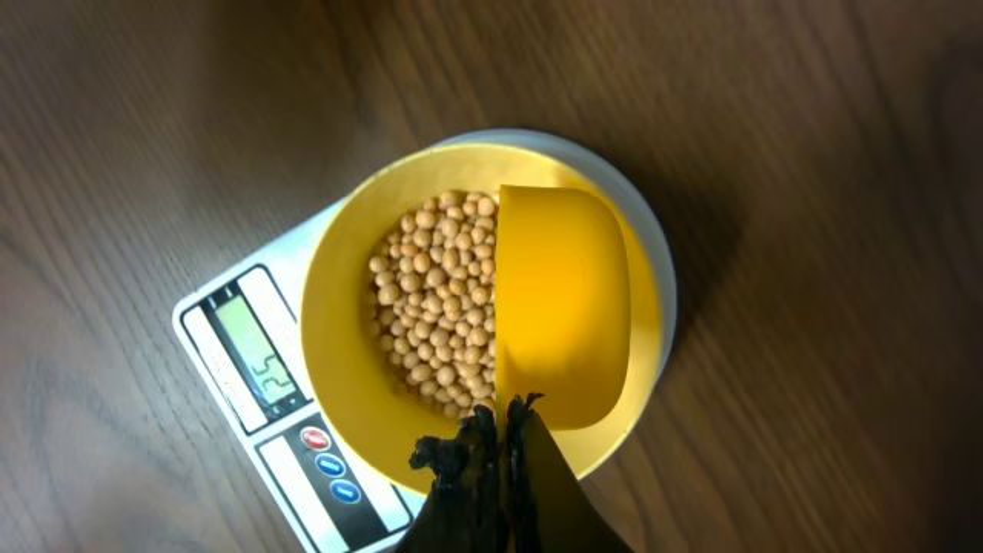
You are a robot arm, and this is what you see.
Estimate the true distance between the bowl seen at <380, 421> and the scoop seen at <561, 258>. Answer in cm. 10.3 centimetres
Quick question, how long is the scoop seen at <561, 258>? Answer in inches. 2.4 inches
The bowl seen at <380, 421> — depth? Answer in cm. 18.3 centimetres
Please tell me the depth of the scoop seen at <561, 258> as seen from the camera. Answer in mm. 120 millimetres
